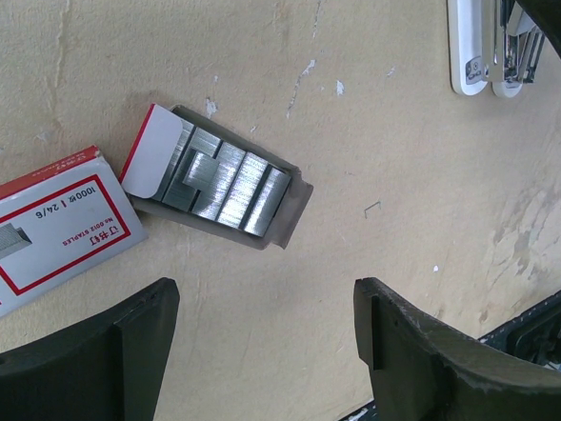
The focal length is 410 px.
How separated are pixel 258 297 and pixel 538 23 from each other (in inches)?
7.64

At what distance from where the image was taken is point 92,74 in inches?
5.95

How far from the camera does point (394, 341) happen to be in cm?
10.3

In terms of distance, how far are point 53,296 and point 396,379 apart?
137mm

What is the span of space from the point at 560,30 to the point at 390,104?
0.278 feet

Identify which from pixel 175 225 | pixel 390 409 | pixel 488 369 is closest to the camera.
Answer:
pixel 488 369

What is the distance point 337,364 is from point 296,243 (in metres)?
0.104

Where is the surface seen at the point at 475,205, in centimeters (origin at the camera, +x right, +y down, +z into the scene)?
(15.0, -0.4, 30.8)

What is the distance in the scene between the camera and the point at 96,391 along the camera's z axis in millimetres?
85

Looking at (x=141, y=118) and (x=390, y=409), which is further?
(x=141, y=118)

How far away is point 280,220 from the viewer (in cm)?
20.3

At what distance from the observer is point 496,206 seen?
32.4 centimetres

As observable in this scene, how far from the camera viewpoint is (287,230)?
0.201 meters

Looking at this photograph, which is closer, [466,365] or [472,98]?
[466,365]

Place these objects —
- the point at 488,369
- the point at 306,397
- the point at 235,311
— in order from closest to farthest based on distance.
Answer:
the point at 488,369, the point at 235,311, the point at 306,397

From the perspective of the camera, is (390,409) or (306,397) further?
(306,397)

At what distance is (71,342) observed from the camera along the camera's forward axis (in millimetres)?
86

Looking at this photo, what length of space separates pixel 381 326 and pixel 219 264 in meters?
0.104

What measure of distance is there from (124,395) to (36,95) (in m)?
0.107

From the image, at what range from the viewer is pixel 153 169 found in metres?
0.155

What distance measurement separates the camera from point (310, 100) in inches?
8.01

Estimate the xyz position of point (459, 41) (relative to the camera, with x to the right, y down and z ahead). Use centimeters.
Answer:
(10.4, -9.8, 23.6)

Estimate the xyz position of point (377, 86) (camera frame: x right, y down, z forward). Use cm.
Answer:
(5.3, -6.8, 22.4)
